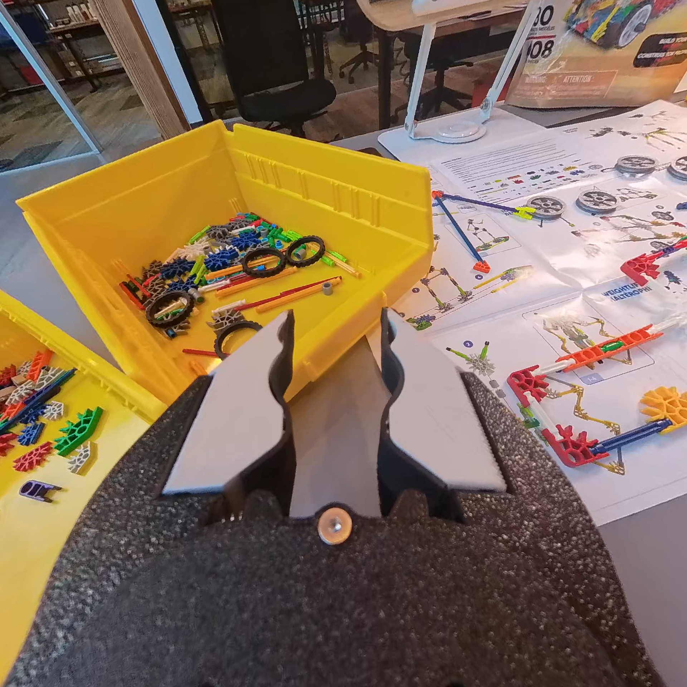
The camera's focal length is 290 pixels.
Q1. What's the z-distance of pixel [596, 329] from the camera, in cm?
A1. 22.1cm

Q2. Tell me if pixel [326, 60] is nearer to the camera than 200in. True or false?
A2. True

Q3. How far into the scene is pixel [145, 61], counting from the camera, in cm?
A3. 168.1cm

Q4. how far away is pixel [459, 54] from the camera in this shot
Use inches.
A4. 61.0in

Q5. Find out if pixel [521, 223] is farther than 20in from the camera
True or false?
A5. False

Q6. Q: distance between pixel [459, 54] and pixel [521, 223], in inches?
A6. 76.4in

